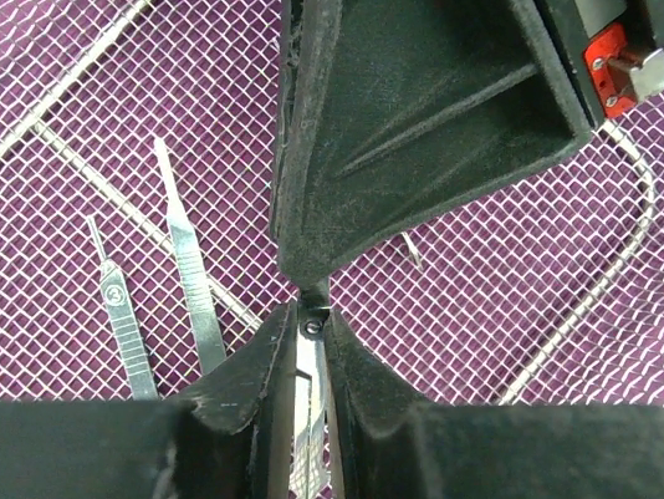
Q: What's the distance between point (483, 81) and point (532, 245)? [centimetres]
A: 11.5 cm.
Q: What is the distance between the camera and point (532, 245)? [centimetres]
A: 19.7 cm.
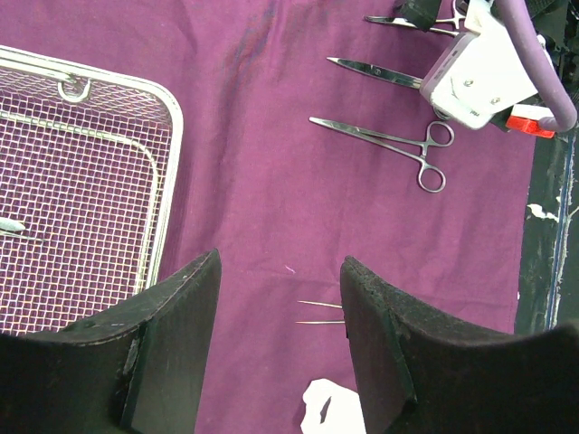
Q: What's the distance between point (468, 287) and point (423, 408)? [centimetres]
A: 30.7 cm.
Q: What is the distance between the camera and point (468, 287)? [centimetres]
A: 33.1 cm.
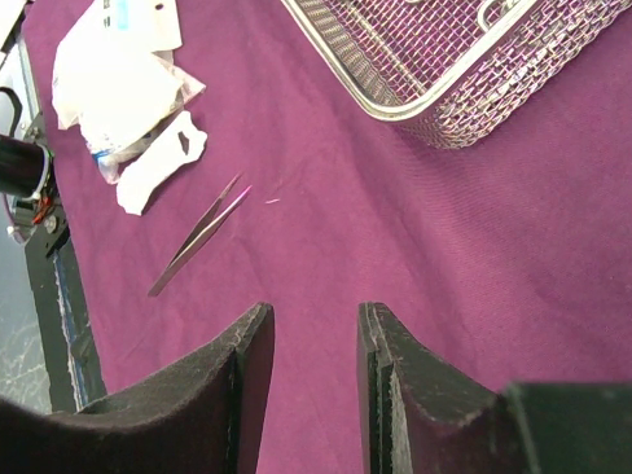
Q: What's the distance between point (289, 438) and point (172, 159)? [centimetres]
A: 24.0 cm.
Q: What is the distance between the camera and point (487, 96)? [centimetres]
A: 22.1 cm.
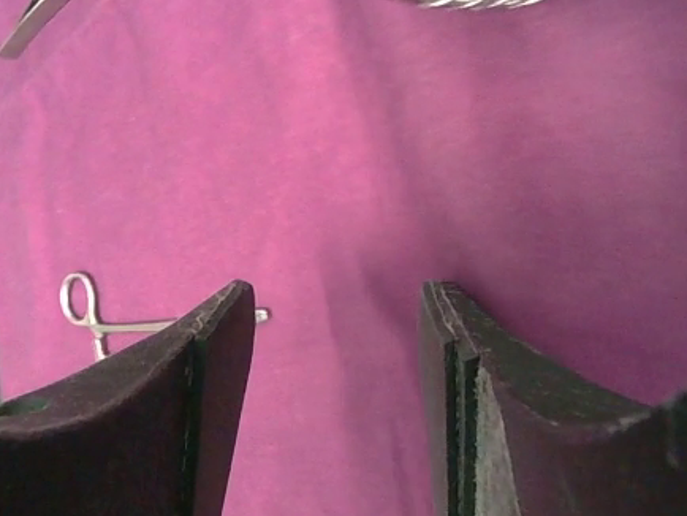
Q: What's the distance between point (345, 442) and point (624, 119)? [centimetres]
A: 11.7 cm.
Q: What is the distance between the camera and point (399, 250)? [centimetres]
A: 16.2 cm.
